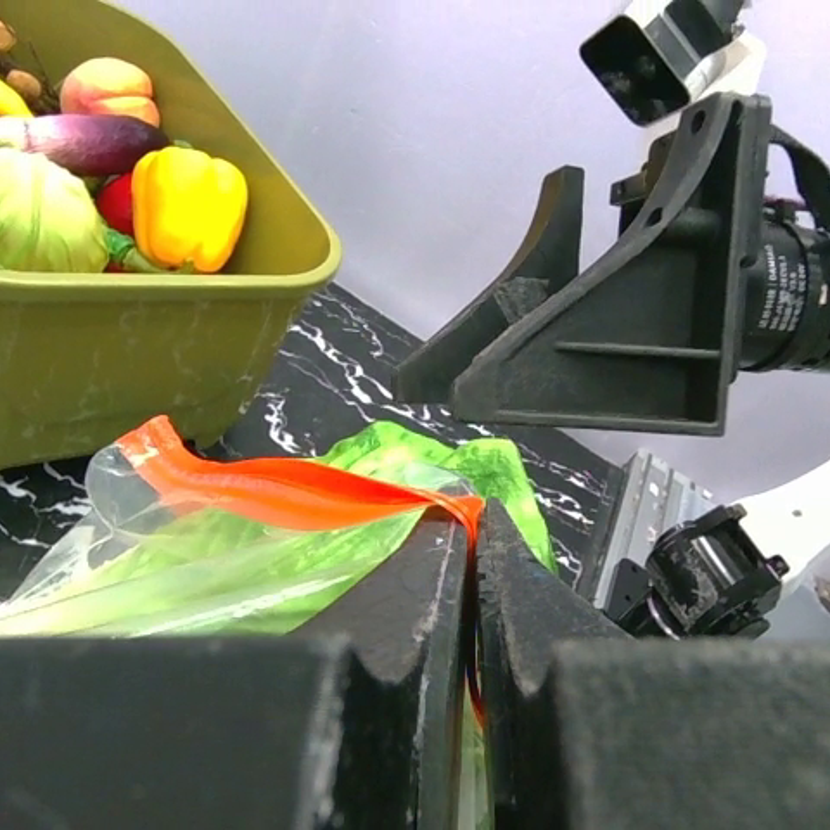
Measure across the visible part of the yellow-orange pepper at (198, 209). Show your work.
True size ≈ 7.4 cm
Endpoints: (134, 202), (243, 215)
Size in pixels = √((243 − 134)² + (215 − 202)²) = 110 px
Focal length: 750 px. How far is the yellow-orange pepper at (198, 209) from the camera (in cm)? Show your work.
Distance = focal length × true size / size in pixels = 750 × 7.4 / 110 = 50.5 cm
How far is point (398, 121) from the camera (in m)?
0.739
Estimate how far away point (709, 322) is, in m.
0.225
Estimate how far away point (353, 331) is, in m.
0.741
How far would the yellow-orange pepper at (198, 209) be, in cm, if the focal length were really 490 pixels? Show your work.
Distance = focal length × true size / size in pixels = 490 × 7.4 / 110 = 33.0 cm
